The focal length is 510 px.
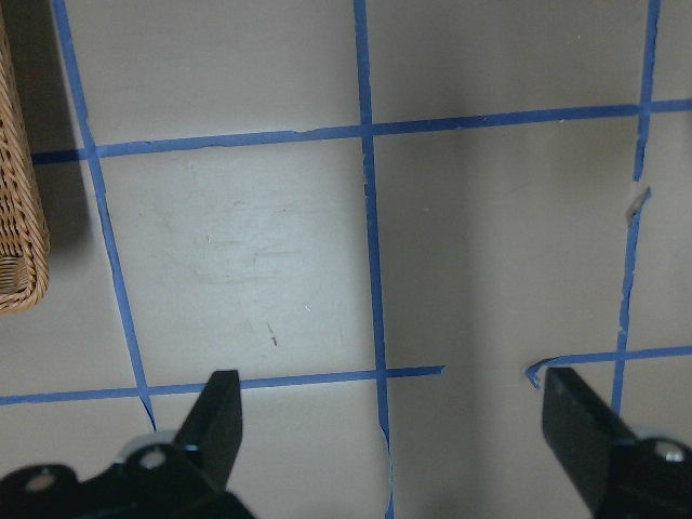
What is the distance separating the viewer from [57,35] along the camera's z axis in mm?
401

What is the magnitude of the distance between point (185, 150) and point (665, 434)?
0.551m

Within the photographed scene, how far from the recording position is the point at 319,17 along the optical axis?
40.1 centimetres

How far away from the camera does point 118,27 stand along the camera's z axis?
1.314 feet

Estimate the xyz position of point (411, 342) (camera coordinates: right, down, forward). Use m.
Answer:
(0.054, 0.081, 0.488)

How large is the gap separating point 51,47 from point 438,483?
54.5cm

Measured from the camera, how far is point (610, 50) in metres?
0.413

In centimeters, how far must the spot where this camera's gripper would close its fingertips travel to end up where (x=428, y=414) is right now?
37.9

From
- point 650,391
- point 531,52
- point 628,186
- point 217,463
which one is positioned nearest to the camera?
point 217,463

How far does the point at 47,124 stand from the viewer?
1.382 ft

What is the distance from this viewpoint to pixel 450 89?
42.0 centimetres

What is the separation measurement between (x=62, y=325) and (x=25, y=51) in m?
0.242

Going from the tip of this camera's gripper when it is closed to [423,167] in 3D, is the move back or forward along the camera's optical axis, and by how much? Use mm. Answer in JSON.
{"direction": "forward", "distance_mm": 279}

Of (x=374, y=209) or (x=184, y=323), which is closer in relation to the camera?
(x=374, y=209)

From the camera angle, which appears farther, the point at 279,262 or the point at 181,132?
the point at 279,262

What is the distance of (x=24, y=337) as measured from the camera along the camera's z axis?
0.479m

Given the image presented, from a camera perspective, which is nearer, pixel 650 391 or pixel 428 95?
pixel 428 95

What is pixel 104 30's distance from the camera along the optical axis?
15.78 inches

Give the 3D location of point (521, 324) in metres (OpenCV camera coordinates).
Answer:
(0.159, 0.064, 0.485)

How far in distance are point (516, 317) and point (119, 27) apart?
0.425 m

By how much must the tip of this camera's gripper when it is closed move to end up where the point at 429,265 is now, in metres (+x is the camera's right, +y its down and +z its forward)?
(0.057, -0.032, 0.306)

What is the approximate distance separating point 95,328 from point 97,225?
10.1cm

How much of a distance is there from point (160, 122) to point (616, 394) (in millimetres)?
503

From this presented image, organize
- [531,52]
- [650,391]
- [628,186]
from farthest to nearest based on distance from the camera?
[650,391] > [628,186] > [531,52]

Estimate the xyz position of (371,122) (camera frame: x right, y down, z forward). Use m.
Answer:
(0.014, -0.114, 0.426)

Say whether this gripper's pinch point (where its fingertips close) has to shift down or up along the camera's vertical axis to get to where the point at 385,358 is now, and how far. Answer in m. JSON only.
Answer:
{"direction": "down", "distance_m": 0.059}

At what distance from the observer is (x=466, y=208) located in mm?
450
